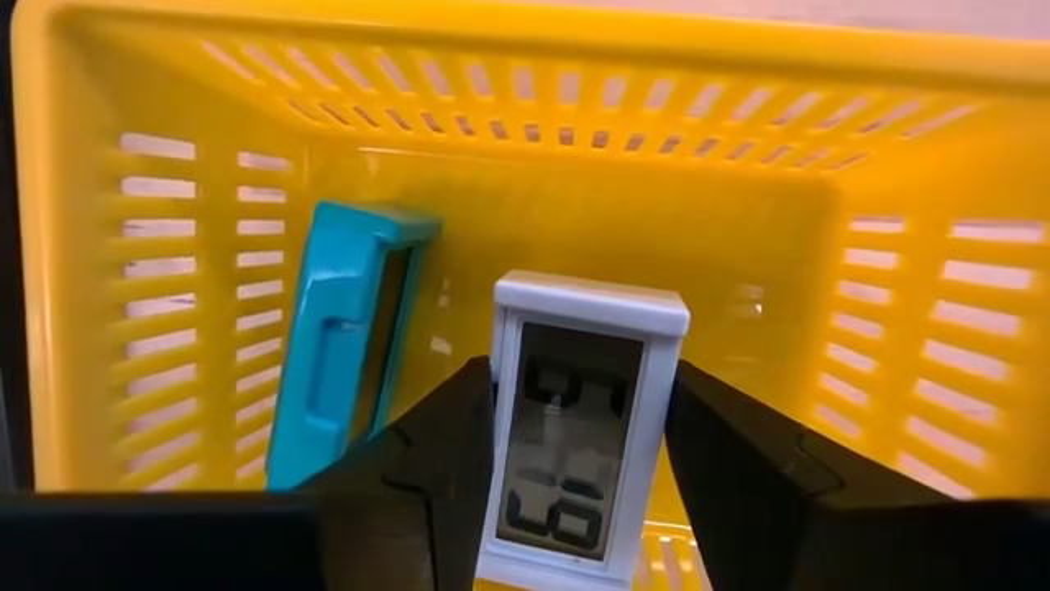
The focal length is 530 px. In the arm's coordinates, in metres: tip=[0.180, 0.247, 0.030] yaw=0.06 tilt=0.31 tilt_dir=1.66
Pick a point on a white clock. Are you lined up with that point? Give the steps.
White clock: at (578, 429)
Going straight down, the gripper lands at: (578, 393)
Offset right in the image ~ -0.001 m
Offset up in the image ~ -0.004 m
Image right, in the arm's axes = (cos(yaw), sin(yaw)) = (cos(0.06), sin(0.06)) = (0.998, 0.060)
Image up, in the arm's axes = (-sin(yaw), cos(yaw)) = (-0.060, 0.998)
Move = offset right * image right + offset up * image up = -0.001 * (0.998, 0.060) + (-0.004) * (-0.060, 0.998) = (-0.001, -0.004) m
New position = tip + move = (0.180, 0.247) + (-0.001, -0.004) = (0.179, 0.243) m
Distance to move = sqrt((-0.001)**2 + (-0.004)**2) = 0.004 m
Lined up (within 0.02 m)? 0.004 < 0.02, so yes
